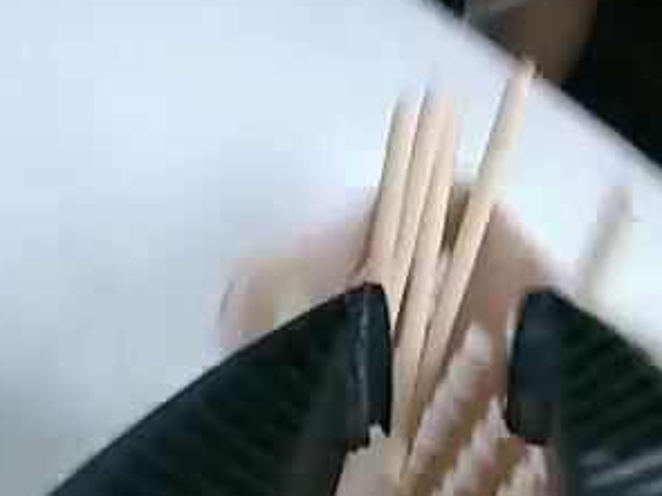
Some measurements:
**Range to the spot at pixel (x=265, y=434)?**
~10.6 centimeters

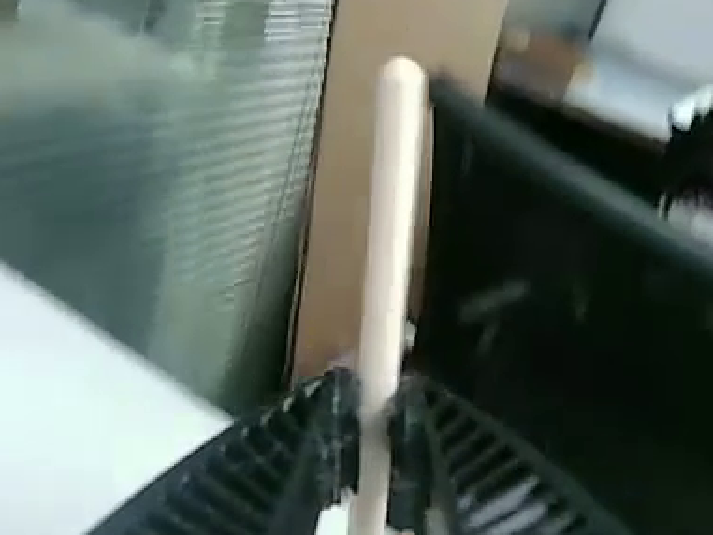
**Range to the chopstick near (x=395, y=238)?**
~12.6 centimeters

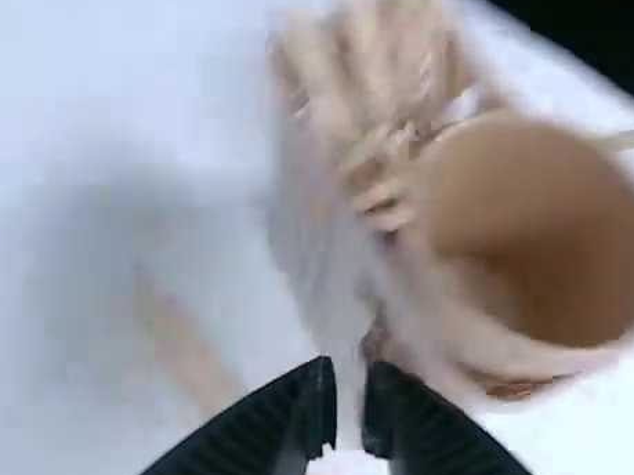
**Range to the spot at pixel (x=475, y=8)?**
~43.9 centimeters

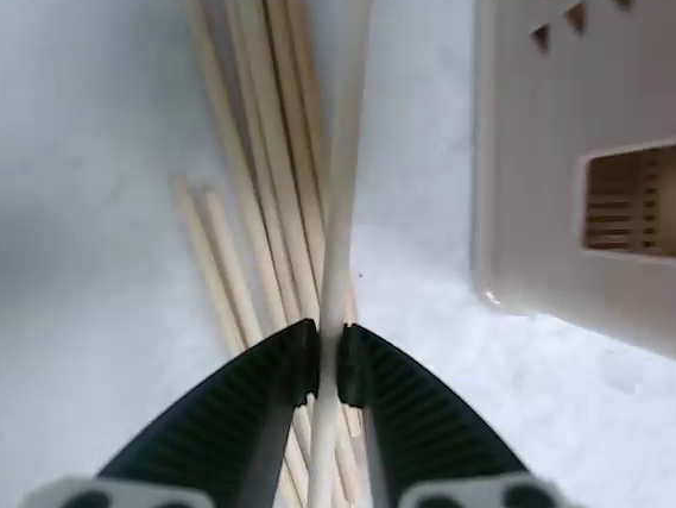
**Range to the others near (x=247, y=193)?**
~17.0 centimeters

